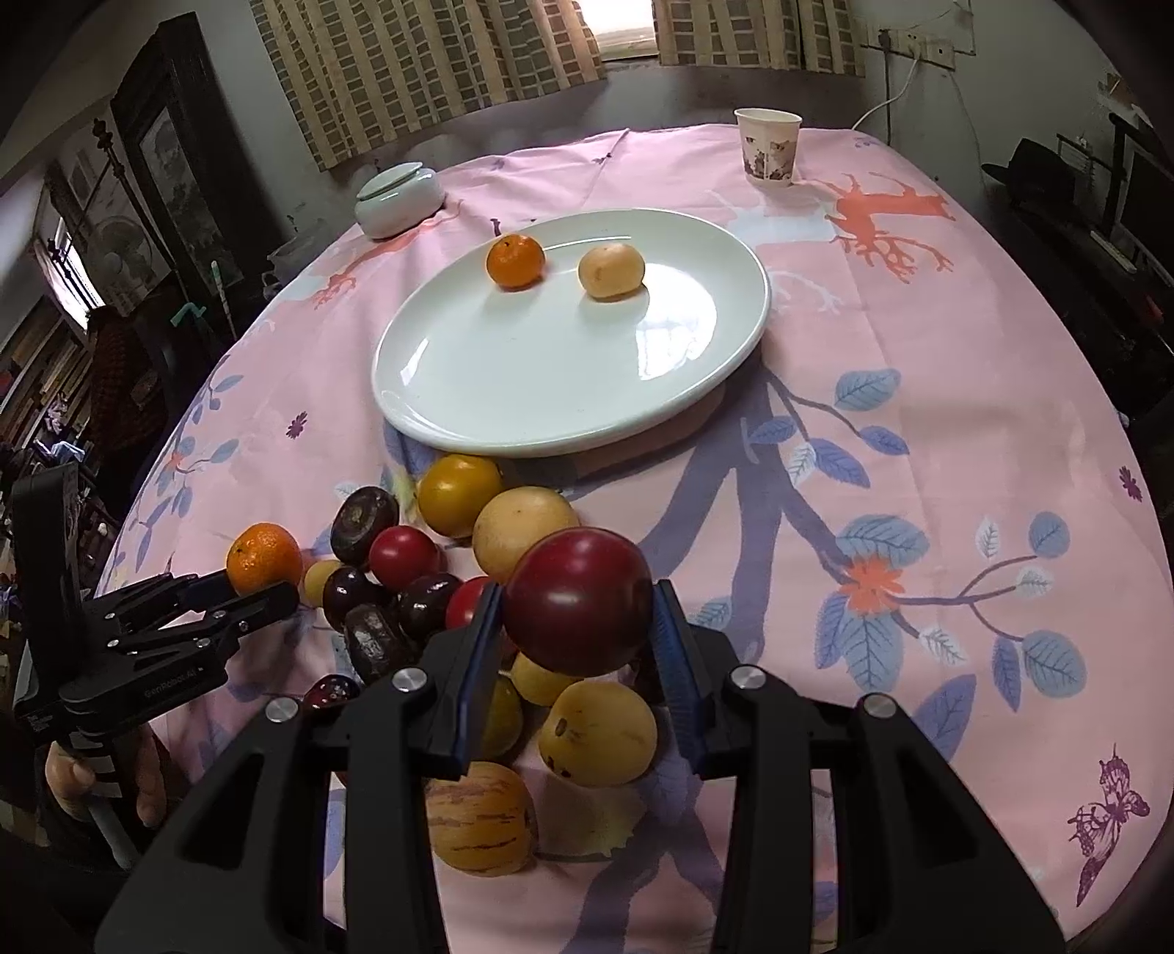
nearest to cam (the dark red plum at column 578, row 602|the pale yellow fruit at column 611, row 270) ... The dark red plum.
nearest to cam (the paper cup at column 767, row 147|the white oval plate at column 514, row 382) ... The white oval plate.
the dark red plum at column 578, row 602 span across ... 3.7 cm.
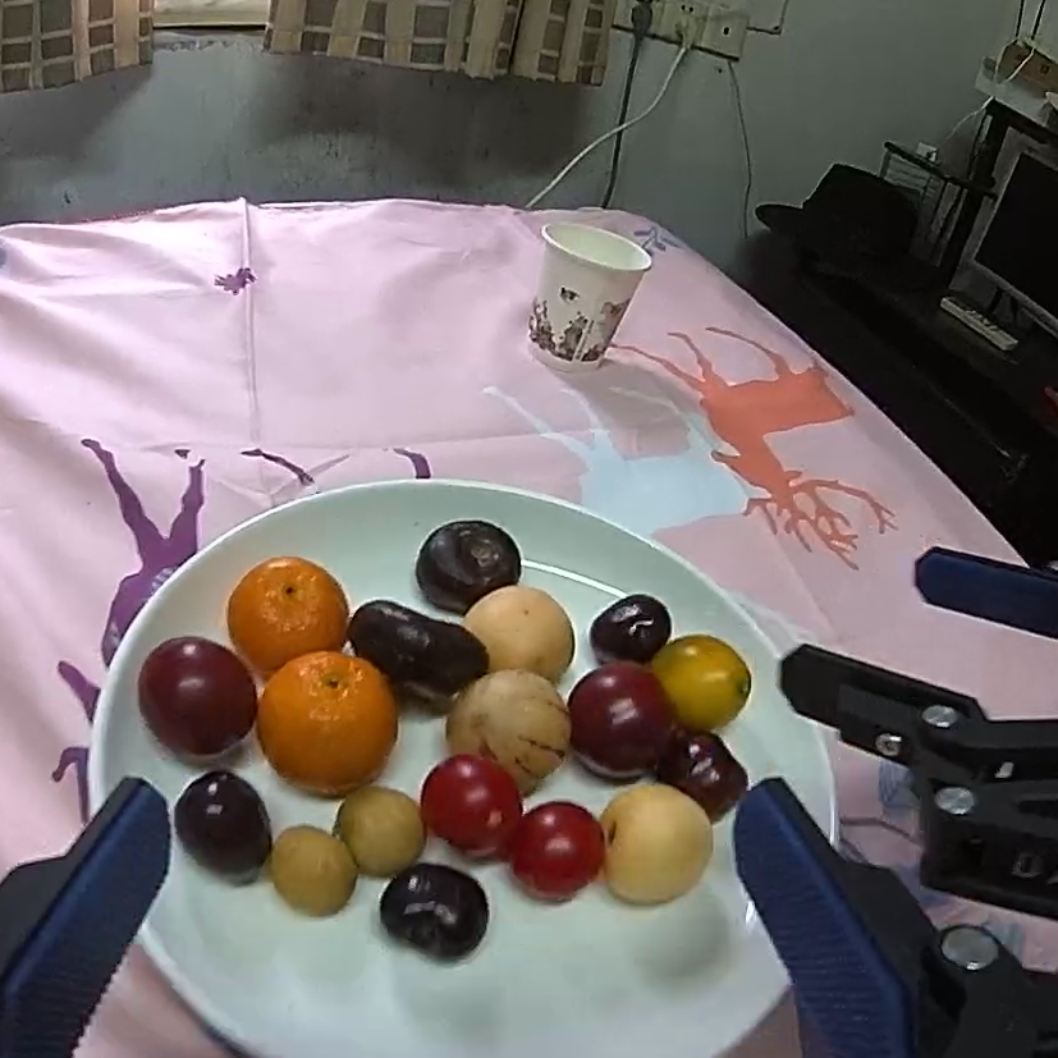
nearest to cam (the white plate at column 706, row 1012|the desk at column 323, row 334) ... The white plate.
the paper cup at column 587, row 296 span across ... 5.9 cm.
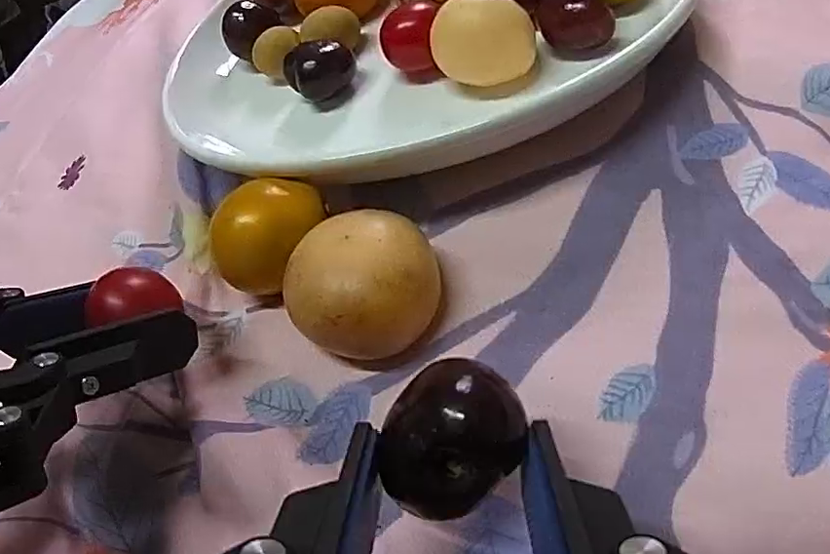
the dark plum at column 454, row 453 span across ... 3.2 cm.
